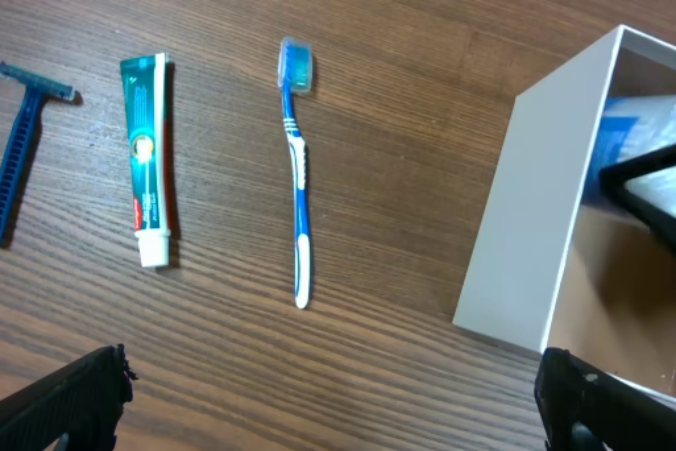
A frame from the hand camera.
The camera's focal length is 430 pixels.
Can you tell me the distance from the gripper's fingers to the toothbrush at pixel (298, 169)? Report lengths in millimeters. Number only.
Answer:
209
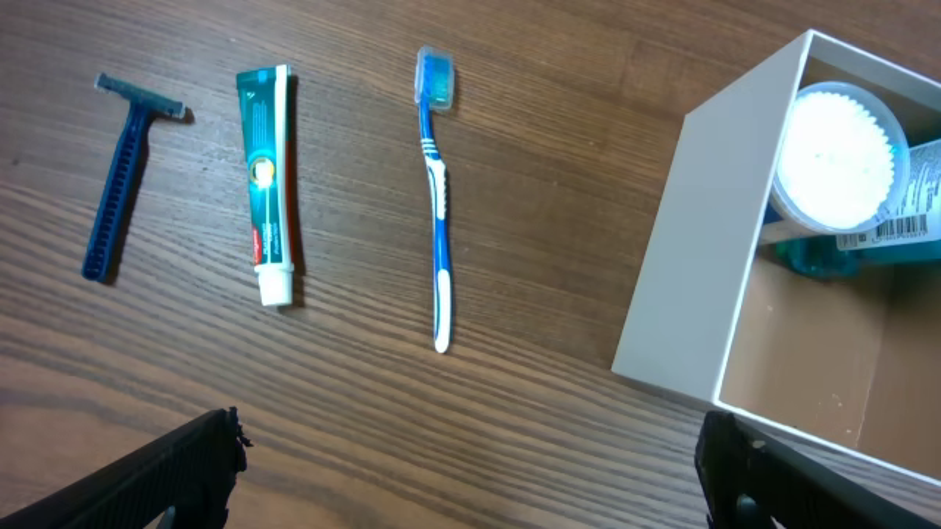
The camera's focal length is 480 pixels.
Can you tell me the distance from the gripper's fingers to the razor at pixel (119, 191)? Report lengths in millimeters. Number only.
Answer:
281
